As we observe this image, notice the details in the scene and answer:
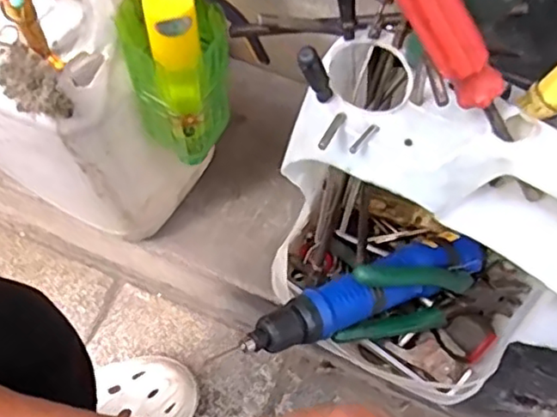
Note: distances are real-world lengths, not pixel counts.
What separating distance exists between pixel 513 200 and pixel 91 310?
0.603 meters

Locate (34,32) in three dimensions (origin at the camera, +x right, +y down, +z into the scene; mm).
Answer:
(-157, -114, 402)

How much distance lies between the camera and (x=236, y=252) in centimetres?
68.3

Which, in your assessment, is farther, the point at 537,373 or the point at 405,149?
the point at 537,373

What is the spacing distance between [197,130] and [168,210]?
190 millimetres

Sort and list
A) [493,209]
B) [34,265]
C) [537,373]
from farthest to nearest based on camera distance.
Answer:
[34,265]
[537,373]
[493,209]

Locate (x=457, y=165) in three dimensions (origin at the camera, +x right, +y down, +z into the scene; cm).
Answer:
(10.0, -2.4, 35.9)

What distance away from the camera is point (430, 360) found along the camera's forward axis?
1.995ft

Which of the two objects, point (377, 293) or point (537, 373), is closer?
point (377, 293)

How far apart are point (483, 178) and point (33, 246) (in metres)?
0.667

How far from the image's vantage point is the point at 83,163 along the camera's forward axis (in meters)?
0.490

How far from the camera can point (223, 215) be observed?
0.694m

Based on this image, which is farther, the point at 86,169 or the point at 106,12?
the point at 86,169

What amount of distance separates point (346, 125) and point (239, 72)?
1.353 ft

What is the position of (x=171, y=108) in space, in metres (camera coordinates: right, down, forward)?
(-0.075, -0.070, 0.440)

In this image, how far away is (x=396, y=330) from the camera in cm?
58.5

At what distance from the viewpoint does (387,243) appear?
664 millimetres

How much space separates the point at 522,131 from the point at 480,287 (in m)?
0.279

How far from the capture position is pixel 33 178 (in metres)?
0.555

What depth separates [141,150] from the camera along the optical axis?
1.715ft

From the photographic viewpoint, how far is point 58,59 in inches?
16.50

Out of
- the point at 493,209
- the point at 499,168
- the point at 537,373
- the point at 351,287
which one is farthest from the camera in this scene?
the point at 537,373

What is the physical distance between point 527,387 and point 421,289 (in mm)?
177
